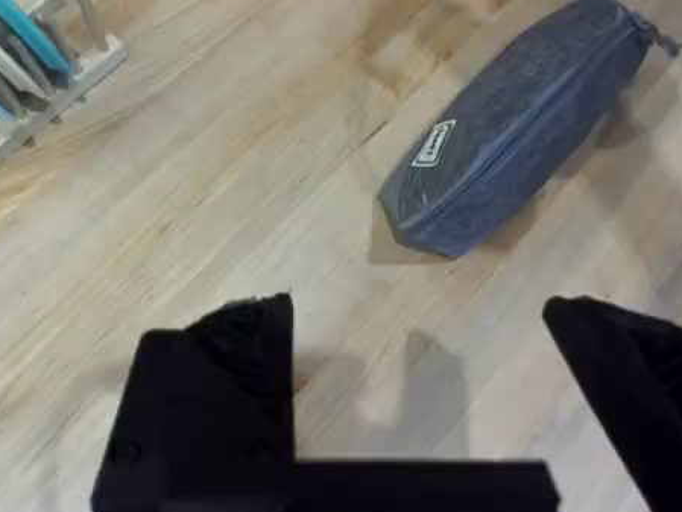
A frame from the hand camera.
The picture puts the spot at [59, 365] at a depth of 34 cm.
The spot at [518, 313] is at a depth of 41 cm.
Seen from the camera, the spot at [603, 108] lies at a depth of 42 cm.
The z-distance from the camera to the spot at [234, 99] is 42 cm.
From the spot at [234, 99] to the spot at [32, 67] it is 14 cm.
